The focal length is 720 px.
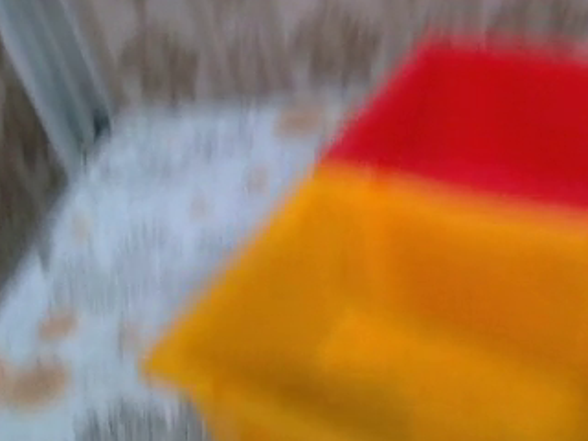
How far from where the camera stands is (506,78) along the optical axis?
36.6 centimetres

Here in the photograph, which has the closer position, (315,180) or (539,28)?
(315,180)

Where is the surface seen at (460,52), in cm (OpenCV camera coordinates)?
(8.6, -8.7, 36.8)

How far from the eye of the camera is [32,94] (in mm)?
544

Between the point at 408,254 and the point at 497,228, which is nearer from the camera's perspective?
the point at 497,228

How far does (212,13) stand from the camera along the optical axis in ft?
1.713

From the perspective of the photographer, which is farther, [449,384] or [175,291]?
[175,291]

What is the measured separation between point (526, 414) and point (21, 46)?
429mm

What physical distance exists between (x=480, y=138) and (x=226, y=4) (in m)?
0.222

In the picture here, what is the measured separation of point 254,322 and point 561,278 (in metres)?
0.117

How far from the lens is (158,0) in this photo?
0.523m

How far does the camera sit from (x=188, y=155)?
0.489 meters

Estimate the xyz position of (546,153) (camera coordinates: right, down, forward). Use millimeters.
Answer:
(133, -36, 380)

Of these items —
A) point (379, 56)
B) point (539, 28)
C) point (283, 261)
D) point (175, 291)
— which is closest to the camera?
point (283, 261)

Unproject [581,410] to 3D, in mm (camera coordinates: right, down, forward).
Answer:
(114, 75, 287)

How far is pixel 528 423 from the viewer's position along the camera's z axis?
11.32 inches

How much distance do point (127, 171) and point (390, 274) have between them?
9.50 inches

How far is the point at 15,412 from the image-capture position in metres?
0.345

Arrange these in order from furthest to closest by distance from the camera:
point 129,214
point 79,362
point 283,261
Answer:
point 129,214 → point 79,362 → point 283,261

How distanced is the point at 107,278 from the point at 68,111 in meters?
0.212

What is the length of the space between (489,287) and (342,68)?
0.935 ft

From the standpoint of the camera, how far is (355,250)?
31.9 cm

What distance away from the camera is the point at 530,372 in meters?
0.305
